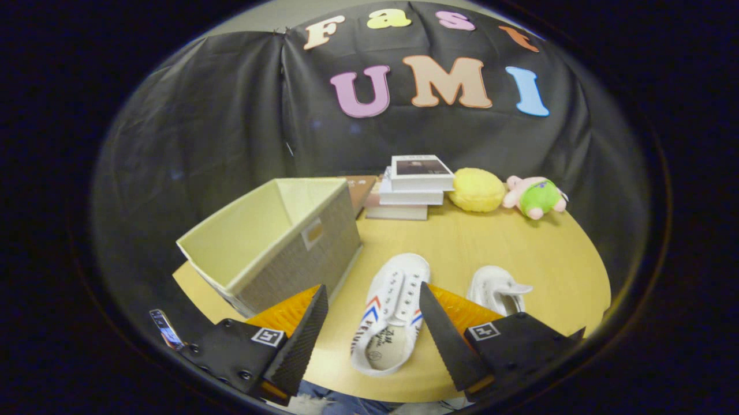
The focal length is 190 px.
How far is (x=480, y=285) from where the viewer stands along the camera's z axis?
22.9cm

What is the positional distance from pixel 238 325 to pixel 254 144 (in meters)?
1.080

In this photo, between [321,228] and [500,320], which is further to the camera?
[321,228]

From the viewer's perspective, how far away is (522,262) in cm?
28.4

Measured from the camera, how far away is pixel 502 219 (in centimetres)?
42.9

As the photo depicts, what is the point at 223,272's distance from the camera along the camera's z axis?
9.53 inches

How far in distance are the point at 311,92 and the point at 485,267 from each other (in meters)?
1.220

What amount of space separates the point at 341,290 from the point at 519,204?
0.517 meters

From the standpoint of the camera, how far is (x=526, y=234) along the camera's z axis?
0.358 meters

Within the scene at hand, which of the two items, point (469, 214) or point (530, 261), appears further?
point (469, 214)

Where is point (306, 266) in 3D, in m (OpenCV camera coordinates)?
(-0.084, 0.073, 0.217)

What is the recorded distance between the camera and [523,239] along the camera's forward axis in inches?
13.56

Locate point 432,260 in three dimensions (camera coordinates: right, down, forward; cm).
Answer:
(11.2, 10.0, 34.3)

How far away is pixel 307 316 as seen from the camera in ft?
0.299

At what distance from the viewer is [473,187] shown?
44.5 centimetres

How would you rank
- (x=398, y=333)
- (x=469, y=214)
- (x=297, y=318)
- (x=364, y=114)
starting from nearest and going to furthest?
(x=297, y=318)
(x=398, y=333)
(x=469, y=214)
(x=364, y=114)

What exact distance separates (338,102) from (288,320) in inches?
43.51
